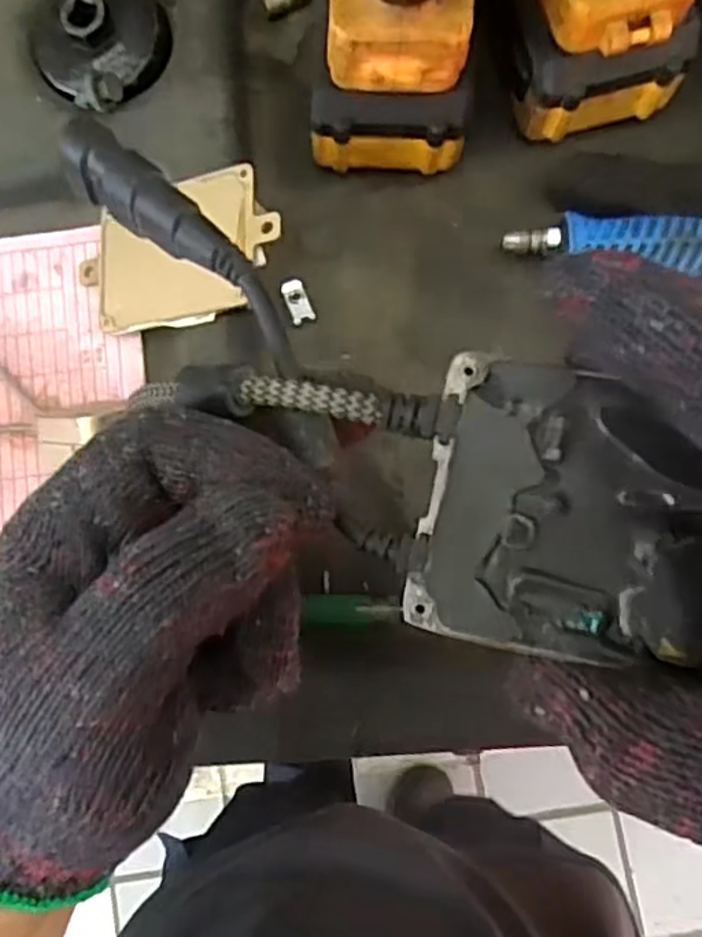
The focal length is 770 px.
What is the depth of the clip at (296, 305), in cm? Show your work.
Edge pixels: (288, 279), (306, 323)
Physical size ≈ 2.5 cm
Apparent size = √((306 - 288)² + (323 - 279)²) = 48 px
Distance = focal length · physical size / apparent size = 770 · 2.5 / 48 = 40.1 cm
